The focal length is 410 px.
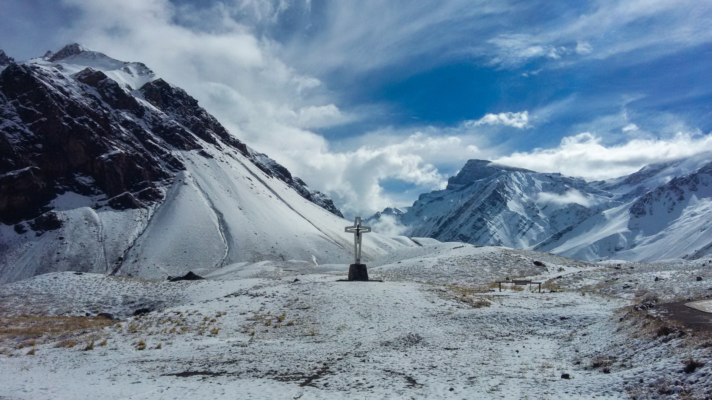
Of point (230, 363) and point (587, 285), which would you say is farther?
point (587, 285)

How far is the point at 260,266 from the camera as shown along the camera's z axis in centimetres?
6750

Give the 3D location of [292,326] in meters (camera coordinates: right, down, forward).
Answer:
(-3.46, 6.96, 22.41)

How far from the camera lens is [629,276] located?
4122cm

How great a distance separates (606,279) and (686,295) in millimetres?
19979

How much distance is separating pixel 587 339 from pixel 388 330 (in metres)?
8.78

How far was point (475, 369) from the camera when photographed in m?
14.0

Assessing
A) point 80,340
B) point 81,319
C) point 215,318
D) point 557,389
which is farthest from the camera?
point 81,319

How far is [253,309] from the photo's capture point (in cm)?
2612

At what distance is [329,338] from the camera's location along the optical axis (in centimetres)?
2005

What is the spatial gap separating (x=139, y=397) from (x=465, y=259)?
49298 millimetres

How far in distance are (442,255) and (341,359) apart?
45440 millimetres

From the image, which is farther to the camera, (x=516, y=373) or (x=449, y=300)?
(x=449, y=300)

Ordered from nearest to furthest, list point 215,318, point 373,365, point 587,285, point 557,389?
1. point 557,389
2. point 373,365
3. point 215,318
4. point 587,285

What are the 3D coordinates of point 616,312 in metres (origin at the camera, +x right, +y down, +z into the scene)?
(12.86, 5.54, 20.19)

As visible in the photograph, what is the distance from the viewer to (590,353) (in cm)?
1454

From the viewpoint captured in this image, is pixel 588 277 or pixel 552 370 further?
pixel 588 277

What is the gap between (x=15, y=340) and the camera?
21.7 metres

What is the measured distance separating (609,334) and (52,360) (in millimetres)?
22710

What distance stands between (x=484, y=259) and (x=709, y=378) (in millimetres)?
48566

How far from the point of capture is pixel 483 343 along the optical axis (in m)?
17.9

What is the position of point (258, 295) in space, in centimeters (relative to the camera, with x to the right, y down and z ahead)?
(-721, 705, 3030)

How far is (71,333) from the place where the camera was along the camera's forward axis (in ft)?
74.4
